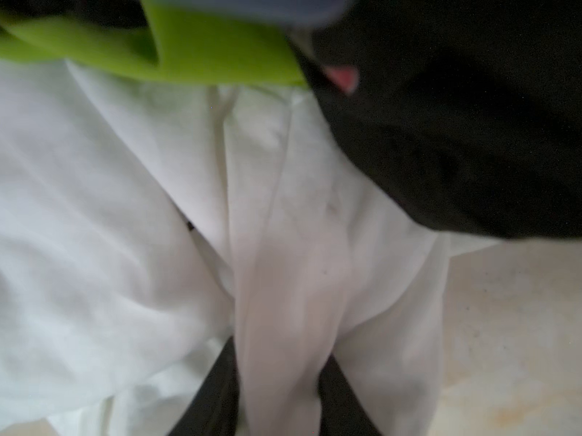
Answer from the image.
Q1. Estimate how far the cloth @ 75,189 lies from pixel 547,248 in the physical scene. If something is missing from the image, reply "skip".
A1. 16.9 centimetres.

